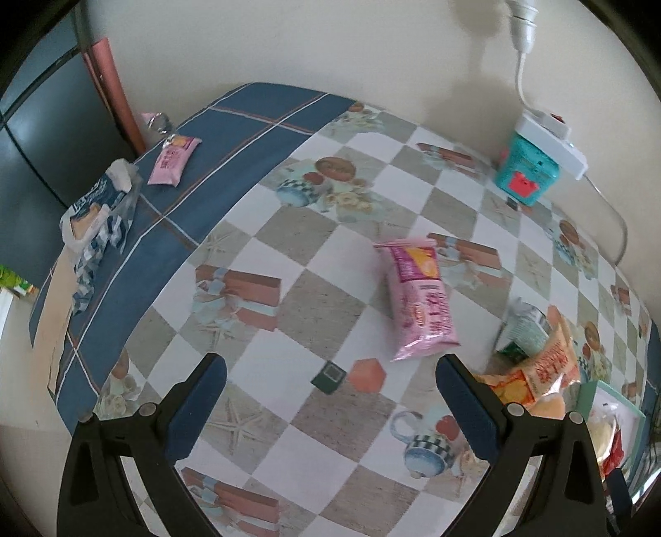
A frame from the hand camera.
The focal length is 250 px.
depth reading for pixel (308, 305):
22cm.
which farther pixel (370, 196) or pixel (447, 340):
Pixel (370, 196).
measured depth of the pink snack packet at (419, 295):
19cm.
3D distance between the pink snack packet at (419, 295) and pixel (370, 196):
14cm.
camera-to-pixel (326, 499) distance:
15cm.
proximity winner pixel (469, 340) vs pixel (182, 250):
Pixel (469, 340).
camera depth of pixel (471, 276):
24cm.
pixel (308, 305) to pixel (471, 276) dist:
17cm.
